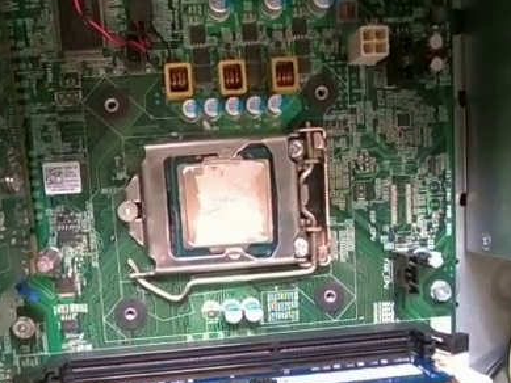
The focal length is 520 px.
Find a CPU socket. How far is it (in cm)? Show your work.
Position in the image: (225, 205)
Endpoints: (124, 222), (327, 202)
Size in pixels = √((327 − 124)² + (222 − 202)²) = 204 px
True size ≈ 7.4 cm
Depth = focal length × true size / size in pixels = 520 × 7.4 / 204 = 18.9 cm
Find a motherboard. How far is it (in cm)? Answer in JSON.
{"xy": [105, 147], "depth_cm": 18.4}
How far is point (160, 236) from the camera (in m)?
0.18
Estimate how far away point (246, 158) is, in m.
0.18
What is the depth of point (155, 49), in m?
0.18
